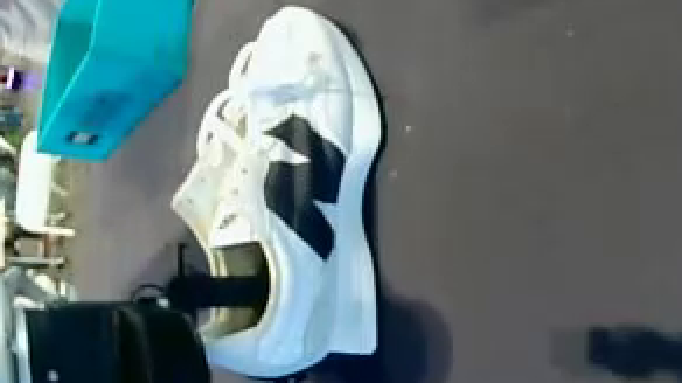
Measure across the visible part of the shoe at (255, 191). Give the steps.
Actual size ≈ 13.4 cm
Edge pixels: (179, 189), (363, 195)
Size in the image = sqrt((363 - 179)^2 + (195 - 189)^2) = 184 px
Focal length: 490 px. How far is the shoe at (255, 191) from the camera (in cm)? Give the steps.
Depth = focal length * actual size / size in the image = 490 * 13.4 / 184 = 35.7 cm
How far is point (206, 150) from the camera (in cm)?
32.6
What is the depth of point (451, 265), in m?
0.312
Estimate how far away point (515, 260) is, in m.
0.282
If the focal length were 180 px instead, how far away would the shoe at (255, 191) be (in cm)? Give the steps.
Depth = focal length * actual size / size in the image = 180 * 13.4 / 184 = 13.1 cm
